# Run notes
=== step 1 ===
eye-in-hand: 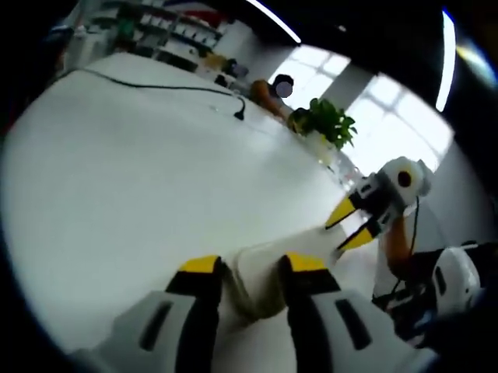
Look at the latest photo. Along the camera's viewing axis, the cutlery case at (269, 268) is 10 cm out.
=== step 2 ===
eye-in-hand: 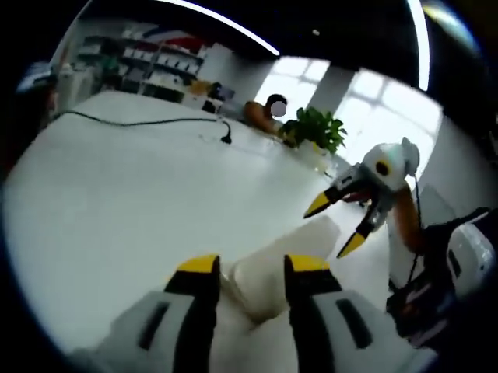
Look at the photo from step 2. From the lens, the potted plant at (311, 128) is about 96 cm away.
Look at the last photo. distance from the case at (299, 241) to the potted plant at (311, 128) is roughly 94 cm
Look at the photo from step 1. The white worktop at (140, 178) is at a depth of 13 cm.
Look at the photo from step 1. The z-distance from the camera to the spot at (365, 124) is 203 cm.
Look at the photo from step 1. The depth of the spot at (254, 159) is 32 cm.
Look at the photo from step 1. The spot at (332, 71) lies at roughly 245 cm from the camera.
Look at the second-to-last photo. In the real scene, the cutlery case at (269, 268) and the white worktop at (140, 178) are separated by 14 cm, point to point.
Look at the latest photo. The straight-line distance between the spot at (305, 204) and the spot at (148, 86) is 322 cm.
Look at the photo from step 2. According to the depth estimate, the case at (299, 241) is 18 cm from the camera.
